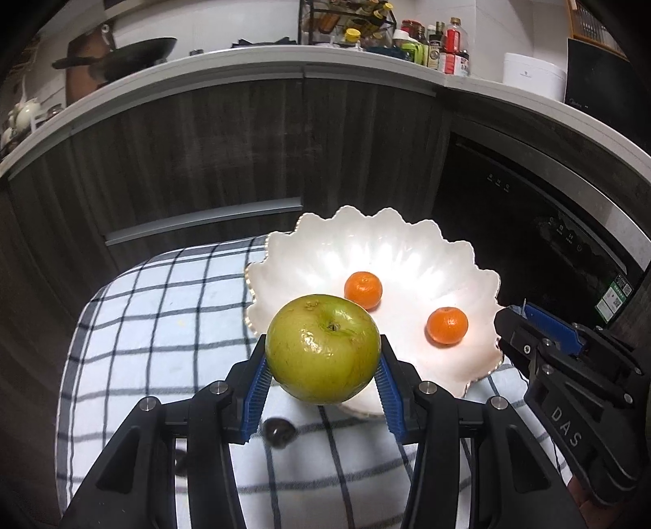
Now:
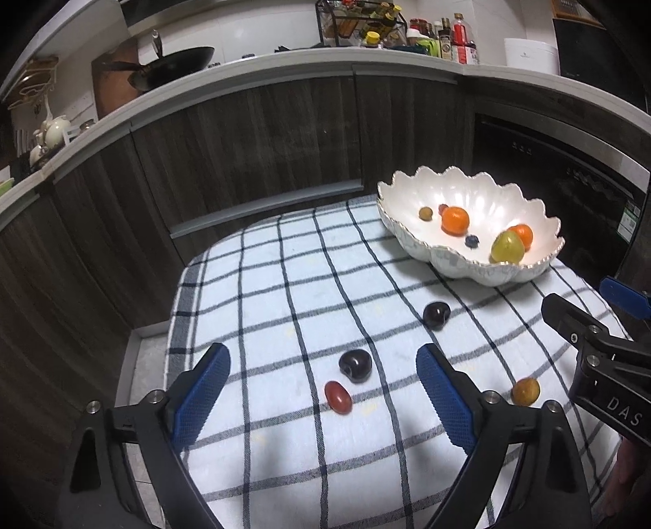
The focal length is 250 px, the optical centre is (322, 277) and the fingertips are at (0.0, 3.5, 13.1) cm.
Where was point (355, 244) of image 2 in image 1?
[232, 307]
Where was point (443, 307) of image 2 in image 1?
[284, 428]
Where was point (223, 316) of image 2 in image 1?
[99, 371]
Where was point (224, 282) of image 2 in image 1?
[108, 330]
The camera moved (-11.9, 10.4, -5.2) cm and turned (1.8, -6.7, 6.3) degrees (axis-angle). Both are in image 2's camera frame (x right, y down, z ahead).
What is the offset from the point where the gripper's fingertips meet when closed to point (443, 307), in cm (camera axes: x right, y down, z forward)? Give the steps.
In image 1: (284, 428)
Lens distortion: too large to triangulate
Depth by eye ≈ 22.8 cm
Right of the camera ≈ 12.1 cm
Down from the camera ≈ 3.1 cm
From the fingertips = (right, down, depth) - fingertips = (12.1, 3.1, 22.8) - (0.0, 3.5, 13.1) = (12.1, -0.4, 9.7) cm
Between the fingers? no
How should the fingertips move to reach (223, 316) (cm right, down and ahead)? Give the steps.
In image 1: (99, 371)
Lens distortion: too large to triangulate
Depth by eye ≈ 27.5 cm
Right of the camera ≈ -11.6 cm
Down from the camera ≈ 4.6 cm
From the fingertips = (right, down, depth) - fingertips = (-11.6, 4.6, 27.5) - (0.0, 3.5, 13.1) = (-11.6, 1.1, 14.4) cm
Between the fingers? no
